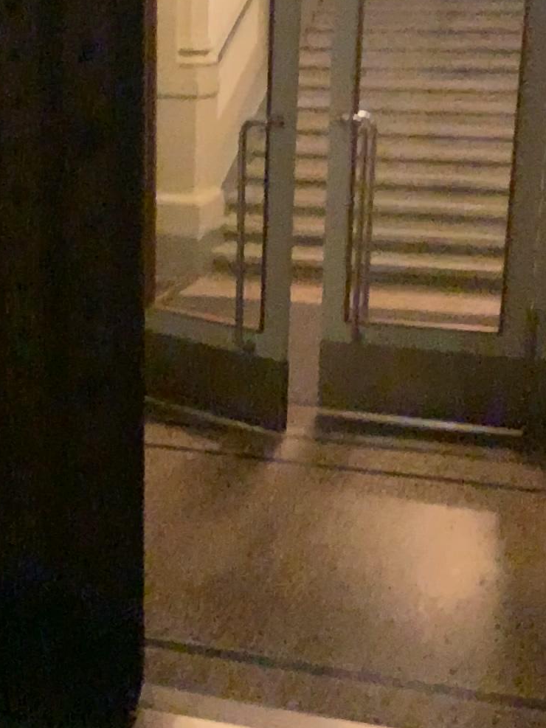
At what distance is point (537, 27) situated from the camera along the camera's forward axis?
4.46 meters

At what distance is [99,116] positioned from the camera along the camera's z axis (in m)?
2.47

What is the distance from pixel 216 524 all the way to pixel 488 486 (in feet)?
3.53

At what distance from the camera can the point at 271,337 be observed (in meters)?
4.86

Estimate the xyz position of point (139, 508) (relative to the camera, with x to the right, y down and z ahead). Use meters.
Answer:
(-0.34, 0.36, 3.00)

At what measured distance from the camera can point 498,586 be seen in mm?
3597

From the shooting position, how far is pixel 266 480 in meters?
4.34

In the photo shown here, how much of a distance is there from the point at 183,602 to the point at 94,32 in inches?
66.7

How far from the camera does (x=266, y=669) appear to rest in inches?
121

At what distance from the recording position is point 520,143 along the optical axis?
459 centimetres

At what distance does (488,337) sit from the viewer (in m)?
4.87

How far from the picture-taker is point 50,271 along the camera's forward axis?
2.58 m

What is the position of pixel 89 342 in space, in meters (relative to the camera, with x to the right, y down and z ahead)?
(-0.41, -0.05, 2.64)

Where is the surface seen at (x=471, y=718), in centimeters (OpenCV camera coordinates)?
(47, 84, 290)
